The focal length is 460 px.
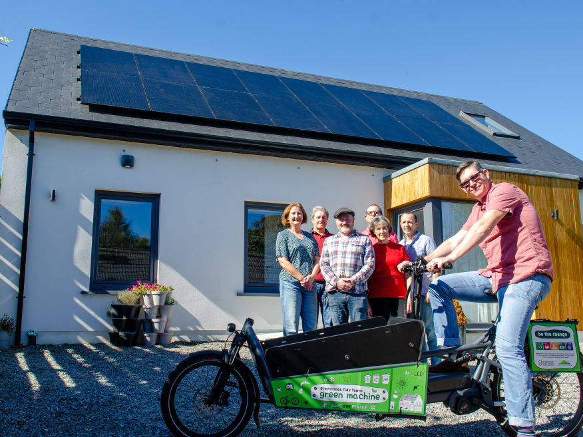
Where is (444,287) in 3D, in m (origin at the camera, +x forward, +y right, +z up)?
(3.16, 1.05, -0.47)

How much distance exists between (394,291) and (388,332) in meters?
1.97

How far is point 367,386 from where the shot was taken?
2.73 metres

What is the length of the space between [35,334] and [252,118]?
4.64m

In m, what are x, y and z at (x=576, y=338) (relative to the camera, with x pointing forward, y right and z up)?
(3.05, 1.87, -0.79)

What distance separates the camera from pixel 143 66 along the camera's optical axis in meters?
9.06

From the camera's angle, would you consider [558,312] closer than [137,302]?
No

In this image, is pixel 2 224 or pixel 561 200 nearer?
pixel 2 224

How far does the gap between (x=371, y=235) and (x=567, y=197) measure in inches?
190

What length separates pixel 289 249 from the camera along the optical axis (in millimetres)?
4926

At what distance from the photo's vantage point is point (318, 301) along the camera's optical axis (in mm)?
5473

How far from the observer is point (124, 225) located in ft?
22.3

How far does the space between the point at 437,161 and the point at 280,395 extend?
17.7 ft

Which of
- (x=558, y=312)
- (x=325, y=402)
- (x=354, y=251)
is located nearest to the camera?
(x=325, y=402)

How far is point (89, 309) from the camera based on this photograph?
248 inches

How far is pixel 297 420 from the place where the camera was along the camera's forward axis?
3260 mm

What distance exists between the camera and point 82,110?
682cm

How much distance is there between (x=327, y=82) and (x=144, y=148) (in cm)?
695

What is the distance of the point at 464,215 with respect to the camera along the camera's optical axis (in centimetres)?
748

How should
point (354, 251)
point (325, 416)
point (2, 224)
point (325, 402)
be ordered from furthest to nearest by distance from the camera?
point (2, 224) → point (354, 251) → point (325, 416) → point (325, 402)

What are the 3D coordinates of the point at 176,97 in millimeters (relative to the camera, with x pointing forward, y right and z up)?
(7973, -2008, 2106)

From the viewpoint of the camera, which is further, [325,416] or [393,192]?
[393,192]

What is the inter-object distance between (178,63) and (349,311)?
743 cm
